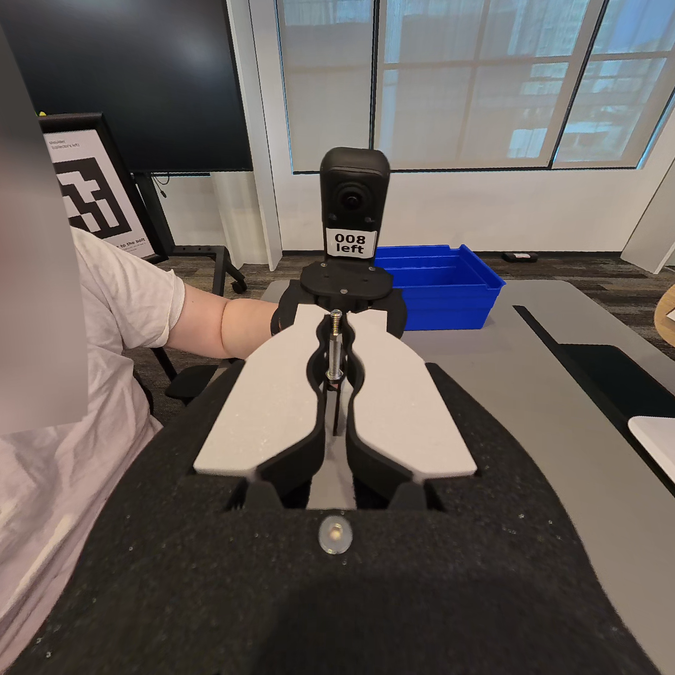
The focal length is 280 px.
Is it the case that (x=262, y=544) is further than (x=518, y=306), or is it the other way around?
(x=518, y=306)

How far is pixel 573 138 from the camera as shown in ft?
7.732

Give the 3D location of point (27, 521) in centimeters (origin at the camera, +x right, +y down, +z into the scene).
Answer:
(-26.7, 15.8, 24.4)

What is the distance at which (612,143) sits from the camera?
7.733ft

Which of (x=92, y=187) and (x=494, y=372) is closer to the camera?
(x=494, y=372)

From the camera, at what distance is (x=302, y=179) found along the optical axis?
2598 mm

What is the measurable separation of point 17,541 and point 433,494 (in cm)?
36.5

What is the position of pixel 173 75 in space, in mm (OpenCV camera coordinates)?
(-716, -1142, 1234)

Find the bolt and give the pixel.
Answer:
[334, 356]

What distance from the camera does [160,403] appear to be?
1.391 meters

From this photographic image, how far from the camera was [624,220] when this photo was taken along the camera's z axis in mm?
2616

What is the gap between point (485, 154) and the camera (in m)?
2.466

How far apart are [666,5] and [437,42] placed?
150.2cm

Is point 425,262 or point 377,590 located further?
point 425,262

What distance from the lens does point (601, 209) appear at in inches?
101.30

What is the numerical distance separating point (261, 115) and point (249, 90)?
239 millimetres

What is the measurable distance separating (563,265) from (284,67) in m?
2.954

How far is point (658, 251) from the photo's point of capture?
2438 mm
